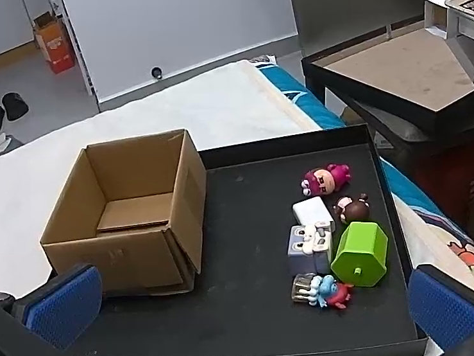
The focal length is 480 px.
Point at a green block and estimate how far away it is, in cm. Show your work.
Location: (360, 256)
Opposite edges: (357, 286), (362, 222)
Apparent size = √((362 − 357)² + (286 − 222)²) = 64 px
Physical size ≈ 6.7 cm
Distance = focal length × physical size ÷ apparent size = 480 × 6.7 ÷ 64 = 50.2 cm
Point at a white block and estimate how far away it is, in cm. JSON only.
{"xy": [312, 211], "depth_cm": 56.3}
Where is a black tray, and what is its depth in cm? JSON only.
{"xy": [260, 326], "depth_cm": 47.1}
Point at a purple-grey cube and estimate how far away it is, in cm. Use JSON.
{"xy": [308, 242], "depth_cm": 50.0}
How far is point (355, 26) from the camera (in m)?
1.054
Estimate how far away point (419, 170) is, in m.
0.792
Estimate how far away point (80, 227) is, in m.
0.579
